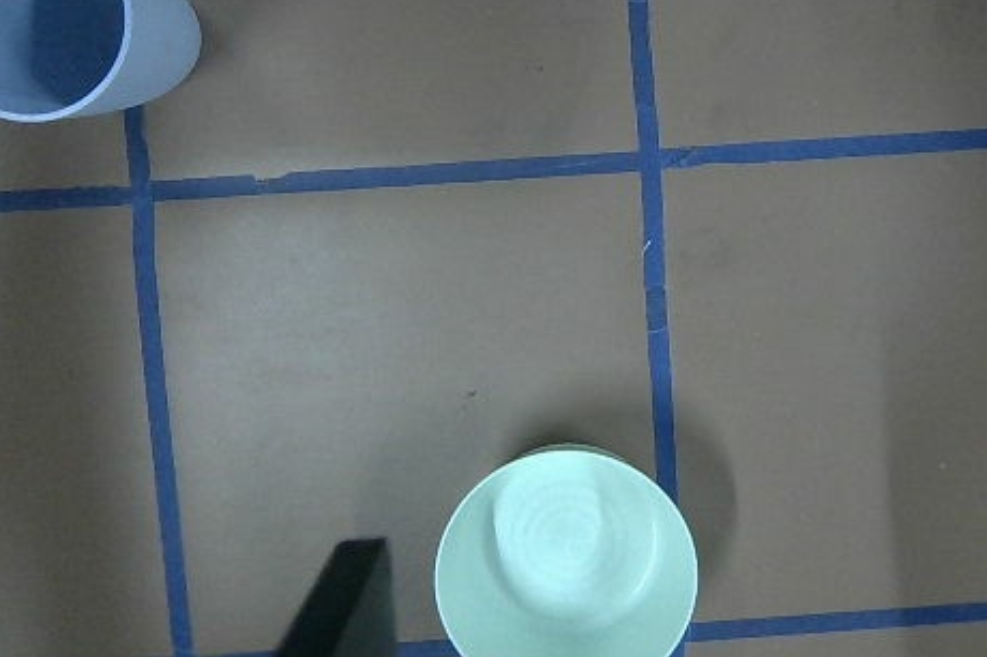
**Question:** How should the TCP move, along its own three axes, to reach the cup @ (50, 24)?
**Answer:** left by 270 millimetres; up by 106 millimetres; forward by 298 millimetres

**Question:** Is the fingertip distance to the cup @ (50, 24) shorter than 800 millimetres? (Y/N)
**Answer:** Y

